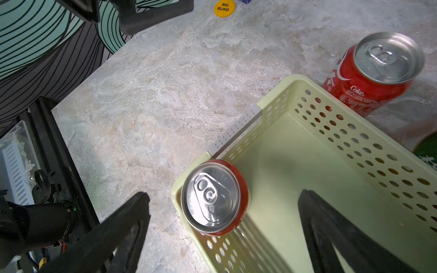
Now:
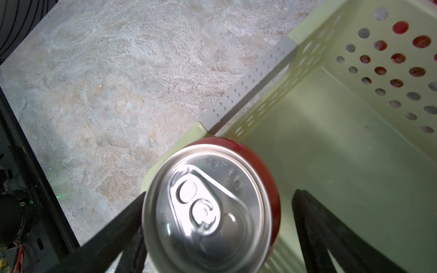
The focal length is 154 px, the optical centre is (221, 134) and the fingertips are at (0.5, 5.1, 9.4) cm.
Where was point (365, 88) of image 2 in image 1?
[314, 129]
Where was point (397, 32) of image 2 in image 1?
[317, 102]
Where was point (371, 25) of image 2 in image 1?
[305, 96]
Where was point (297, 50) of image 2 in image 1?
[262, 111]
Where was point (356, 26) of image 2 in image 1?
[299, 95]
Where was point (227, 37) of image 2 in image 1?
[225, 91]
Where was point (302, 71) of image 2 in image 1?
[272, 118]
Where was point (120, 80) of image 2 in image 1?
[148, 118]
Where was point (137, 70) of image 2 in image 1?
[161, 111]
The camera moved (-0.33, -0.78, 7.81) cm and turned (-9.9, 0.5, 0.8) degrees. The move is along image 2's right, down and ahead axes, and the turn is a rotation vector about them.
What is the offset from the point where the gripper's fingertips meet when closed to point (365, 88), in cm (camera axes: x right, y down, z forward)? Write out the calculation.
In image 1: (314, 129)
Lens distortion: small
With the camera's turn undone = (314, 129) rotated by (9.9, -0.5, -0.8) degrees = (314, 101)
Shift in x = 314 − 365 = -51 px
Pixels from centre = 314 − 221 = 93 px
Depth = (focal length × move right − pixels from centre × move ahead) / shift = (154 × (-0.33) − 93 × 7.81) / (-51) = (-50.82 − 726.33) / (-51) = -777.15 / (-51) = 15.2 cm
Right of the camera ≈ 14.3 cm
Down from the camera ≈ -4.3 cm
From the fingertips = (right, down, depth) − fingertips = (14.3, -4.3, 15.2) − (0.5, 5.1, 9.4) = (13.8, -9.4, 5.8) cm
If I closed now, would that point be between the fingertips? no
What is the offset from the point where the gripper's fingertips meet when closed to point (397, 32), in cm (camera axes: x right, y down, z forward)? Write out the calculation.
In image 1: (317, 102)
Lens distortion: small
With the camera's turn undone = (317, 102) rotated by (9.9, -0.5, -0.8) degrees = (320, 72)
Shift in x = 320 − 397 = -77 px
Pixels from centre = 320 − 221 = 99 px
Depth = (focal length × move right − pixels from centre × move ahead) / shift = (154 × (-0.33) − 99 × 7.81) / (-77) = (-50.82 − 773.19) / (-77) = -824.01 / (-77) = 10.7 cm
Right of the camera ≈ 12.3 cm
Down from the camera ≈ -6.7 cm
From the fingertips = (right, down, depth) − fingertips = (12.3, -6.7, 10.7) − (0.5, 5.1, 9.4) = (11.8, -11.8, 1.3) cm
If I closed now, would that point be between the fingertips? no
